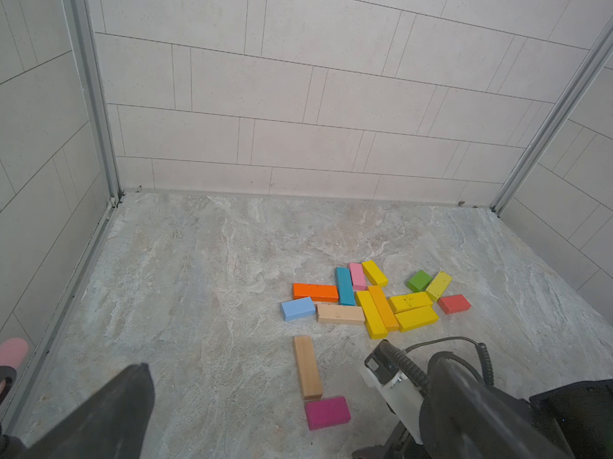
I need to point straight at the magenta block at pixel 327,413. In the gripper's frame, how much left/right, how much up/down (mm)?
right 48 millimetres / down 342 millimetres
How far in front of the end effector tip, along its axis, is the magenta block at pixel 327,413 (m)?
0.186 metres
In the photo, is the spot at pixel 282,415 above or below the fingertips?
below
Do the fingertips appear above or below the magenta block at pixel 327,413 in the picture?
above
